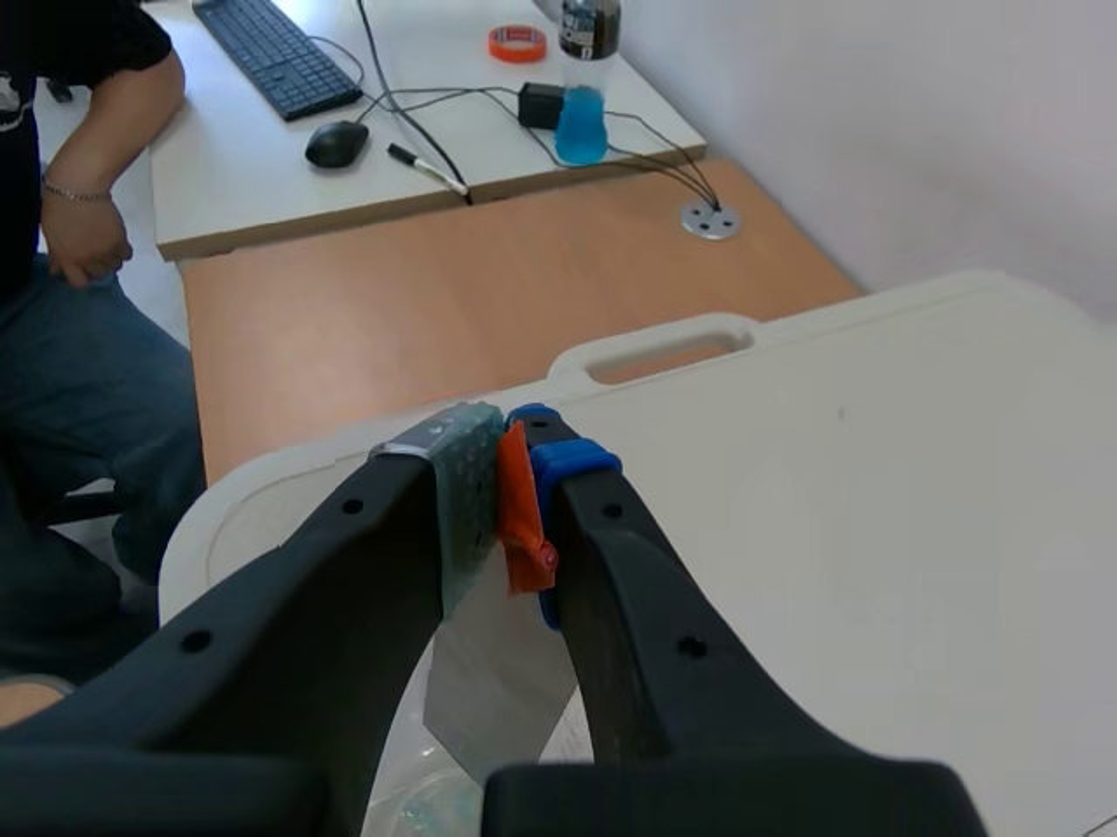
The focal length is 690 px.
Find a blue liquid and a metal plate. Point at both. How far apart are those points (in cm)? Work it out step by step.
Blue liquid: at (580, 138), depth ≈ 85.2 cm
Metal plate: at (707, 222), depth ≈ 82.0 cm
Gap in the image plane ≈ 19.0 cm
Depth gap = 85.2 - 82.0 = 3.2 cm
Straight-line distance = sqrt(gap in the image plane^2 + depth gap^2) = sqrt(19.0^2 + 3.2^2) = 19.3 cm
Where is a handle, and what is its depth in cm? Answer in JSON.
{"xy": [730, 332], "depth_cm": 40.4}
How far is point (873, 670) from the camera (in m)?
0.279
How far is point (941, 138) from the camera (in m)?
0.623
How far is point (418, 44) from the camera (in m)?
1.042
